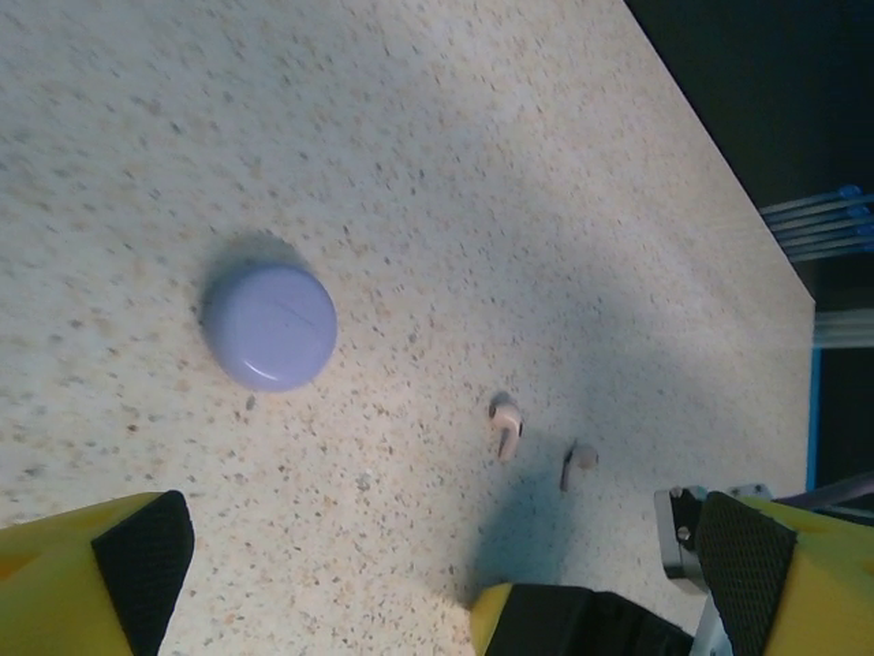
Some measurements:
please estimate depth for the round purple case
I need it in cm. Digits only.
19.1

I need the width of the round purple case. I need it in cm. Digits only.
4.9

